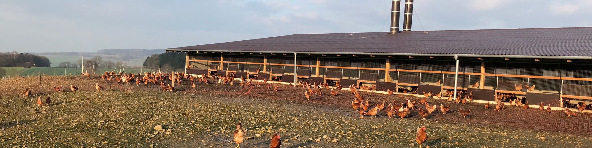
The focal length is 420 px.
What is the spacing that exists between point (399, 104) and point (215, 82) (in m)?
11.1

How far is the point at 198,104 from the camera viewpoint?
45.4 feet

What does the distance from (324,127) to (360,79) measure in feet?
34.2

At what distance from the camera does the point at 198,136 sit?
9.11 metres

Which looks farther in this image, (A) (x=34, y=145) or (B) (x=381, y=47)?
(B) (x=381, y=47)

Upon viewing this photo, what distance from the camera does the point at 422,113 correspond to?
11.9m

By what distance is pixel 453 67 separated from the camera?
58.0ft

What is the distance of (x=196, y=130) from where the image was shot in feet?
31.8

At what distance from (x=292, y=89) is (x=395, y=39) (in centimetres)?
862

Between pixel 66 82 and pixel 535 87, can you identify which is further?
pixel 66 82

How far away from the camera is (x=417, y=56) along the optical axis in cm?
1783

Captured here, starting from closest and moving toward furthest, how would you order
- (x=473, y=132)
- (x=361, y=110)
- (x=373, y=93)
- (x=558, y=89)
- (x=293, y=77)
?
1. (x=473, y=132)
2. (x=361, y=110)
3. (x=558, y=89)
4. (x=373, y=93)
5. (x=293, y=77)

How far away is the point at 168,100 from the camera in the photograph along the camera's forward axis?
48.4 ft

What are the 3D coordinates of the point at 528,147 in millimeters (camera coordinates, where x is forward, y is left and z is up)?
(8414, -4675, -1482)

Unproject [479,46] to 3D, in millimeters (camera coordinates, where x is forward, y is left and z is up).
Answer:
(17781, -7788, 1157)

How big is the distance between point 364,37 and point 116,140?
69.4 feet

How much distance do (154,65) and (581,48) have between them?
66890 mm

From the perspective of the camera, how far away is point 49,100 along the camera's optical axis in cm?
1384

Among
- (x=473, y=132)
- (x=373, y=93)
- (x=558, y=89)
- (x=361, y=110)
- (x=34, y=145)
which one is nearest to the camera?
(x=34, y=145)

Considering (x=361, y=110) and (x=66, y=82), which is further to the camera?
(x=66, y=82)

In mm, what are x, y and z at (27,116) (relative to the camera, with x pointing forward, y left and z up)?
(11547, 7393, -1159)

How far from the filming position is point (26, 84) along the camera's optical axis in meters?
19.7

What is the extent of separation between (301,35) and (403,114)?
72.4ft
